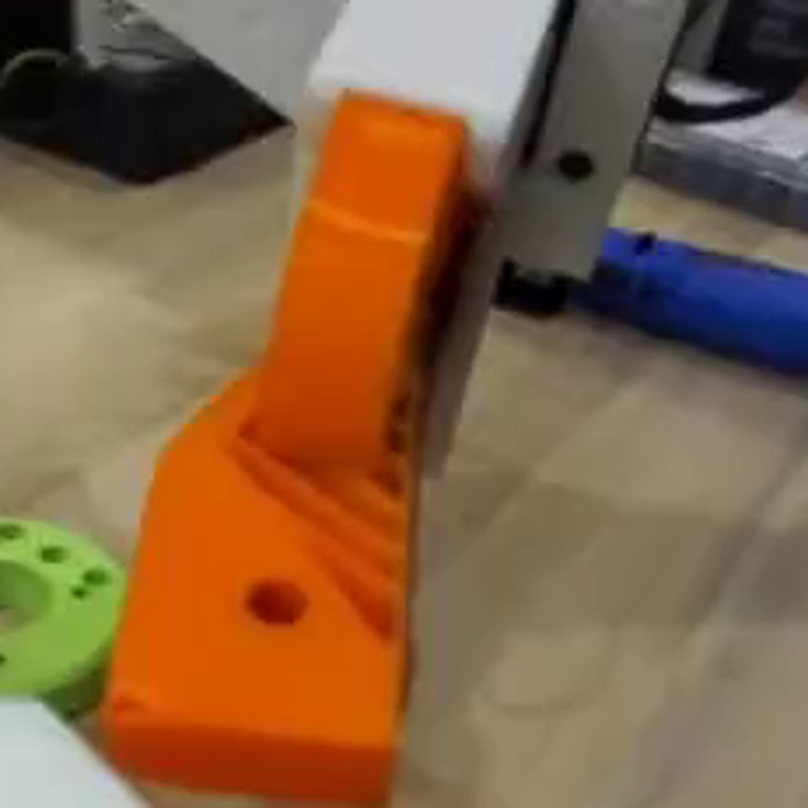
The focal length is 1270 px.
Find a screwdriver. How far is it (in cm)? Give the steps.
Position in the image: (764, 316)
Opposite edges: (735, 359), (762, 265)
Apparent span = √((762 - 735)² + (359 - 265)²) = 98 px
Actual span ≈ 4.5 cm
Depth = focal length × actual span / apparent span = 1270 × 4.5 / 98 = 58.3 cm
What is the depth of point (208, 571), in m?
0.160
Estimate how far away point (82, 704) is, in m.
0.390
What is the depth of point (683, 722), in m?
0.421
